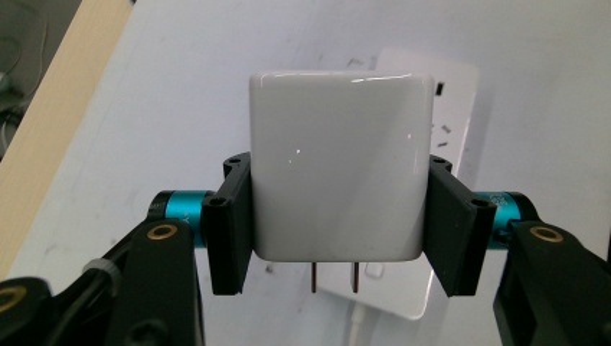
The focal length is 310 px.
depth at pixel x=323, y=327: 26 cm
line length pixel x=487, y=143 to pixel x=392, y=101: 24 cm
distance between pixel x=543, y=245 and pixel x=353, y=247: 5 cm
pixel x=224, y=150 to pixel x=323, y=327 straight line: 18 cm
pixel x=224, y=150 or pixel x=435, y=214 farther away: pixel x=224, y=150
